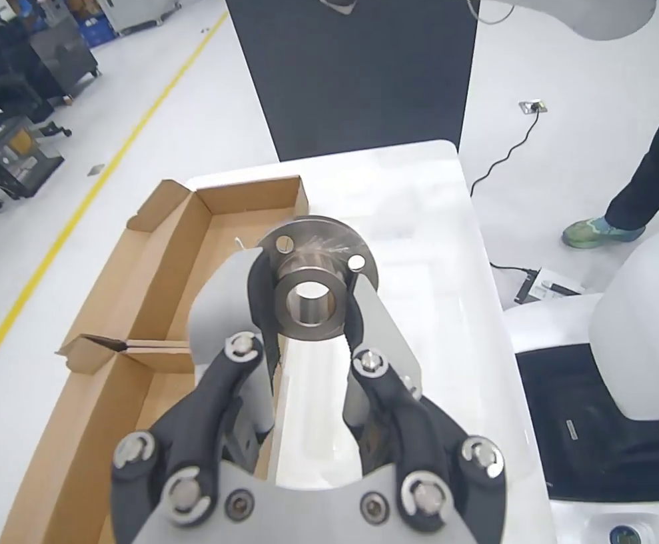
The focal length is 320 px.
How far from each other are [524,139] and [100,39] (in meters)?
5.815

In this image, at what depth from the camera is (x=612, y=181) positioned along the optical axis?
4.698 ft

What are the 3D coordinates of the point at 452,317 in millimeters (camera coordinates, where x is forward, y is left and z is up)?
(427, -161, -60)

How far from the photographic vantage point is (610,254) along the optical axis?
1.225m

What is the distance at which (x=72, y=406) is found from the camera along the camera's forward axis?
51.1 centimetres

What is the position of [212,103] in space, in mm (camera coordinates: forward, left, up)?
(2513, 936, 1361)

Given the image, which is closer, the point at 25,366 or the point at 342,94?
the point at 342,94

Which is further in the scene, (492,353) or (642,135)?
(642,135)

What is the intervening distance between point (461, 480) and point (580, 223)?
152.9 centimetres

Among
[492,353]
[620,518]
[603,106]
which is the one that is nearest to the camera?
[492,353]

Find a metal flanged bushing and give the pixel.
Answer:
(310, 291)

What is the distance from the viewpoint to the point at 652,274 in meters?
0.313

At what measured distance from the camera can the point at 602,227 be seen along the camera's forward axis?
1.207 metres

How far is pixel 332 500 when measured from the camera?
0.193ft

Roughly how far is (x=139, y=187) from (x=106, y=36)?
4.285m

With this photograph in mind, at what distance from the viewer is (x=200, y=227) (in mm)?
596

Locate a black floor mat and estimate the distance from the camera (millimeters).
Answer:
[350,48], 1014 millimeters

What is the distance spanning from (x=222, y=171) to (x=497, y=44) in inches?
85.17

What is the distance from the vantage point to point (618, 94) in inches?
70.47
